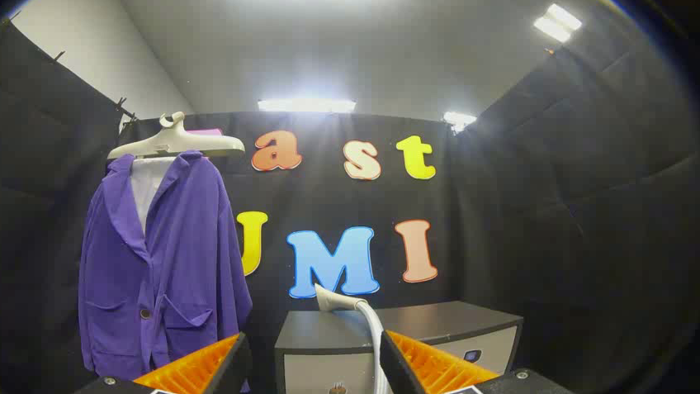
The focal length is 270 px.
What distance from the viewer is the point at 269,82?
2887mm

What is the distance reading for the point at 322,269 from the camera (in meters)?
1.01

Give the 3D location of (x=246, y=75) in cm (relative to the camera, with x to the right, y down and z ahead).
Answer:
(-113.8, -166.0, 270.2)

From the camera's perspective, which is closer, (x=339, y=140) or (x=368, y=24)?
(x=339, y=140)

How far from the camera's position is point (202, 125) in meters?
1.19

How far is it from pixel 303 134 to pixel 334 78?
2.01 meters

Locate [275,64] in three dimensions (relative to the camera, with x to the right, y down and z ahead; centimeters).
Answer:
(-75.4, -170.1, 256.9)

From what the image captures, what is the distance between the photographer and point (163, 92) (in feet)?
7.59

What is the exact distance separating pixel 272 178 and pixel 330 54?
6.876ft

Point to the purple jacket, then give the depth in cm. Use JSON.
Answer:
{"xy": [160, 269], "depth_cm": 39.4}

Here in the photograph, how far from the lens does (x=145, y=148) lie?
0.53 meters

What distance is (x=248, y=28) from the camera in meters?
1.96

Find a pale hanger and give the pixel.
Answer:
(176, 140)

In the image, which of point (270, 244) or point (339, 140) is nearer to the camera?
point (270, 244)

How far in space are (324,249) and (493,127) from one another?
100.1 cm

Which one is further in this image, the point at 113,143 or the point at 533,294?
the point at 113,143

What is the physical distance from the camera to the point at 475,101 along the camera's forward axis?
3.13 meters

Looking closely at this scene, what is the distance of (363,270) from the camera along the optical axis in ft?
3.36

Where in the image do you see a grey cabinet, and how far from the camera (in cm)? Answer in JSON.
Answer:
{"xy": [331, 388], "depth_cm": 36.4}

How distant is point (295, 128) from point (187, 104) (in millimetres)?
2714
